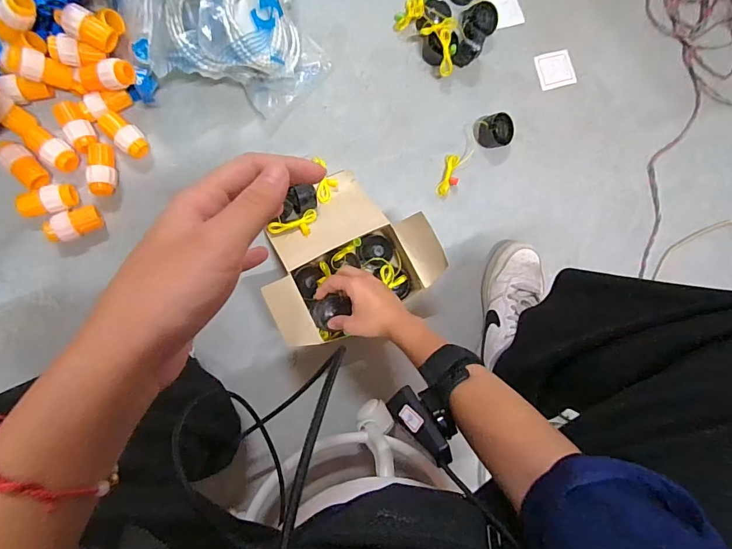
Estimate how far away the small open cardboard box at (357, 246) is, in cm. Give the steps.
Endpoints: (264, 301), (422, 213)
Physical span ≈ 24.8 cm
Span in the image = √((422 − 264)² + (301 − 213)²) = 181 px
Focal length ≈ 410 px
Depth = focal length × physical span ÷ span in the image = 410 × 24.8 ÷ 181 = 56.2 cm
